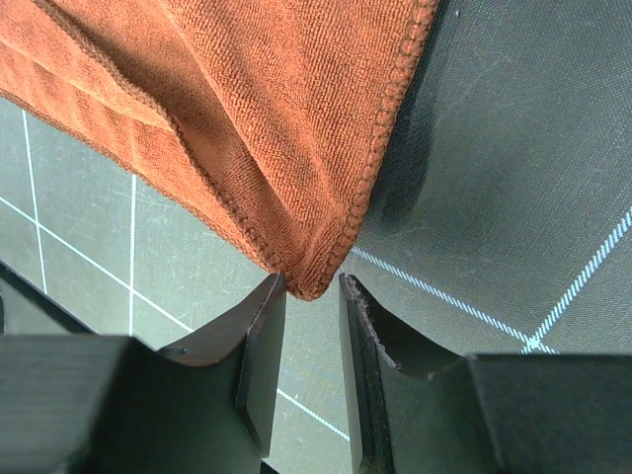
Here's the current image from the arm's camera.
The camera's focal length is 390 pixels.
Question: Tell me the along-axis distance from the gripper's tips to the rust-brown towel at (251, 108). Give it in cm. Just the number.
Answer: 4.5

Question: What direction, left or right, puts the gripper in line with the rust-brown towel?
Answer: left

